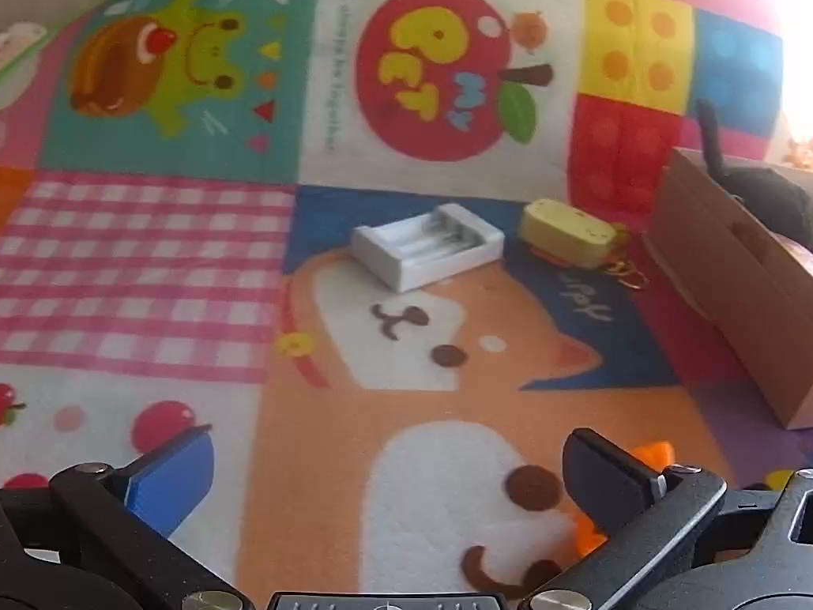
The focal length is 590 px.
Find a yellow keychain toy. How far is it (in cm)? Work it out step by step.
Location: (570, 232)
Edges: (521, 214), (610, 255)
Apparent size = √((610 - 521)² + (255 - 214)²) = 98 px
Physical size ≈ 5.8 cm
Distance = focal length × physical size / apparent size = 590 × 5.8 / 98 = 34.9 cm
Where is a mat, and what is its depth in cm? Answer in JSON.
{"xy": [147, 260], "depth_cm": 32.2}
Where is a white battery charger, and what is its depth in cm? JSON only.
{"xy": [427, 244], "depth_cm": 33.8}
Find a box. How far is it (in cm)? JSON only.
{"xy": [803, 307], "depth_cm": 22.5}
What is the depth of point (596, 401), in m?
0.249
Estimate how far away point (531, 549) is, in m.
0.187
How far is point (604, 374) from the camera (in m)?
0.265
